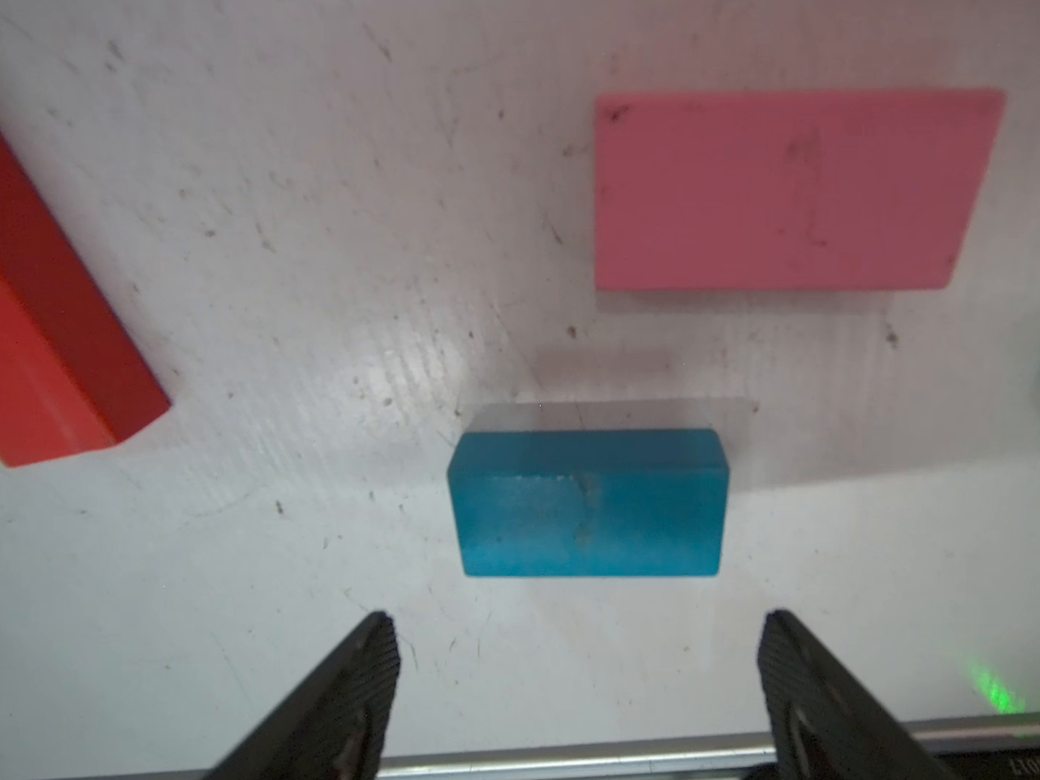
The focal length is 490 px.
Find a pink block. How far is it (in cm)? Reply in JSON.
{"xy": [788, 189], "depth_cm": 7.7}
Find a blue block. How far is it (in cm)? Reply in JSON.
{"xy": [566, 502], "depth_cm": 10.5}
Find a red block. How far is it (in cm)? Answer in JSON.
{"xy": [22, 345], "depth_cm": 9.4}
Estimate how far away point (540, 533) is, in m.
0.11
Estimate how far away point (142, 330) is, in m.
0.11
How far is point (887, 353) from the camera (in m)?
0.10
